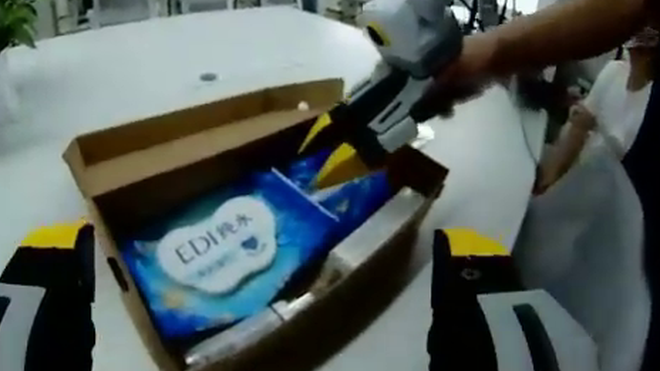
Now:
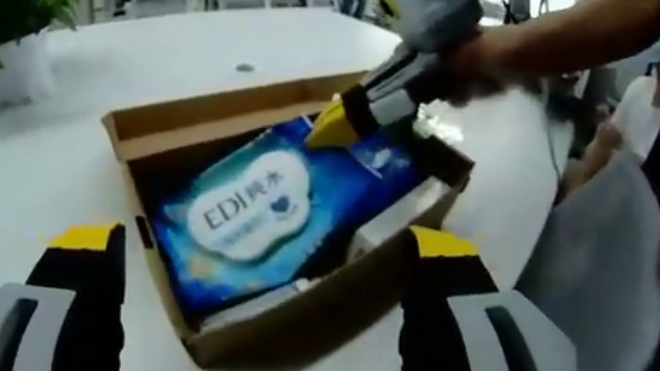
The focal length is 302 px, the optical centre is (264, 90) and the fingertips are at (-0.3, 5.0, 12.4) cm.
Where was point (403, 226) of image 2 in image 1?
[382, 243]
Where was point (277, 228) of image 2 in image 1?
[248, 264]
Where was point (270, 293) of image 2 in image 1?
[248, 320]
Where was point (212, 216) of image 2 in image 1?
[183, 251]
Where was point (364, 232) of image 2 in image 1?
[339, 253]
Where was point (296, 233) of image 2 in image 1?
[266, 269]
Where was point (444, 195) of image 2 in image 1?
[420, 206]
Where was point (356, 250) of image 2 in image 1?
[329, 276]
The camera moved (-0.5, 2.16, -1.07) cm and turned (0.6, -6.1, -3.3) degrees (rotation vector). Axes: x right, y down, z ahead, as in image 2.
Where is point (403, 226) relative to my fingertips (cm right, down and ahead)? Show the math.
In image 1: (382, 243)
Lens distortion: too large to triangulate
Estimated depth ≈ 20.6 cm
Right of the camera ≈ 11.1 cm
Down from the camera ≈ 10.9 cm
Offset = (right, down, depth) − fingertips = (11.1, 10.9, 20.6) − (-0.3, 5.0, 12.4) = (11.4, 5.9, 8.2) cm
Would closing now pinch that exact spot? no
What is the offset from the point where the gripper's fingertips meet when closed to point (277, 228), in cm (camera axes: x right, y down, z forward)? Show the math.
In image 1: (248, 264)
Lens distortion: too large to triangulate
Estimated depth ≈ 21.6 cm
Right of the camera ≈ 1.0 cm
Down from the camera ≈ 10.6 cm
Offset = (right, down, depth) − fingertips = (1.0, 10.6, 21.6) − (-0.3, 5.0, 12.4) = (1.3, 5.6, 9.2) cm
Would closing now pinch that exact spot? no
